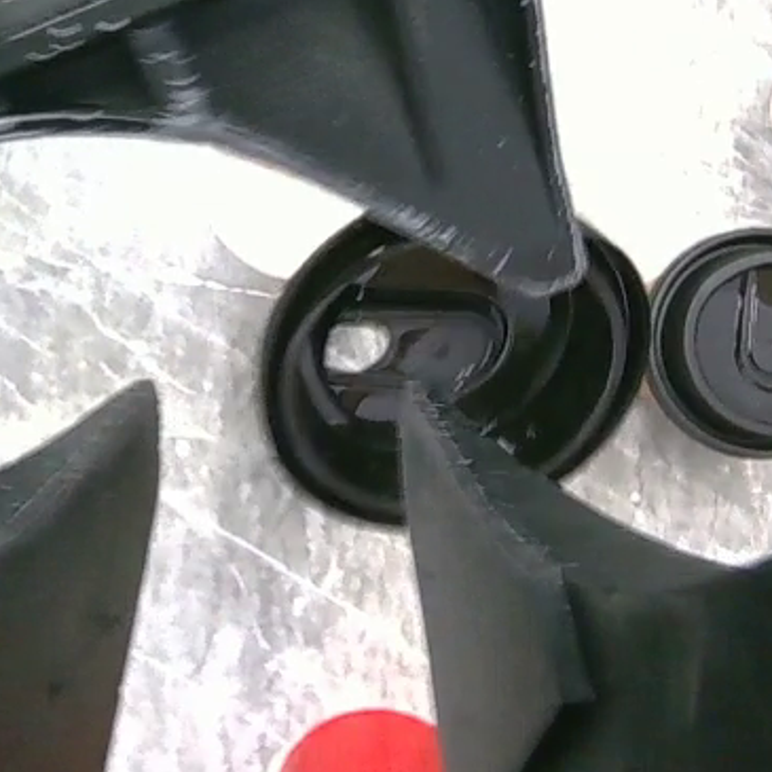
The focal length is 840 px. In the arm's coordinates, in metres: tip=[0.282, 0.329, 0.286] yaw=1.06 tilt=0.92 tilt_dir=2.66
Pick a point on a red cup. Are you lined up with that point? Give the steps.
Red cup: pixel (371, 760)
Spot straight below the gripper: (329, 362)
Gap right in the picture ≈ 0.019 m
Gap up in the picture ≈ -0.176 m
Picture right, in the arm's axes = (cos(yaw), sin(yaw)) = (cos(1.06), sin(1.06)) = (0.489, 0.872)
Picture up, in the arm's axes = (-sin(yaw), cos(yaw)) = (-0.872, 0.489)
Move = gap right × picture right + gap up × picture up = 0.019 × (0.489, 0.872) + (-0.176) × (-0.872, 0.489) = (0.163, -0.069) m
Target = tip + move = (0.282, 0.329) + (0.163, -0.069) = (0.445, 0.260) m
Length of the move = √(0.163² + (-0.069)²) = 0.177 m
Lined up (within 0.02 m)? 0.177 ≥ 0.02, so no
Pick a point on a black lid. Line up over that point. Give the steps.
Black lid: pixel (762, 320)
Spot straight below the gripper: (329, 362)
Gap right in the picture ≈ 0.167 m
Gap up in the picture ≈ 0.018 m
Picture right, in the arm's axes = (cos(yaw), sin(yaw)) = (cos(1.06), sin(1.06)) = (0.489, 0.872)
Picture up, in the arm's axes = (-sin(yaw), cos(yaw)) = (-0.872, 0.489)
Move = gap right × picture right + gap up × picture up = 0.167 × (0.489, 0.872) + 0.018 × (-0.872, 0.489) = (0.066, 0.154) m
Target = tip + move = (0.282, 0.329) + (0.066, 0.154) = (0.348, 0.483) m
Length of the move = √(0.066² + 0.154²) = 0.168 m
Lined up before the move (within 0.02 m)? 0.168 ≥ 0.02, so no
